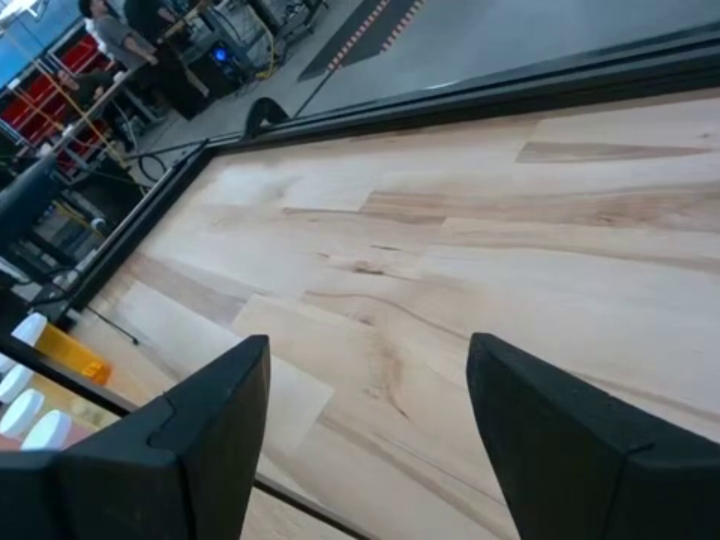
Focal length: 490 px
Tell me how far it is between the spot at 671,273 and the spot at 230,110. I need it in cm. 412.9 centimetres
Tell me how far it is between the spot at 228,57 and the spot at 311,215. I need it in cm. 421.3 centimetres
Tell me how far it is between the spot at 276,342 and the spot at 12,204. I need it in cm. 87.5 centimetres
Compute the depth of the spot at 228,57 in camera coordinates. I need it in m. 4.088 metres
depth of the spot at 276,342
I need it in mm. 338 millimetres
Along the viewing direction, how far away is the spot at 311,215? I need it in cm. 43.1 centimetres
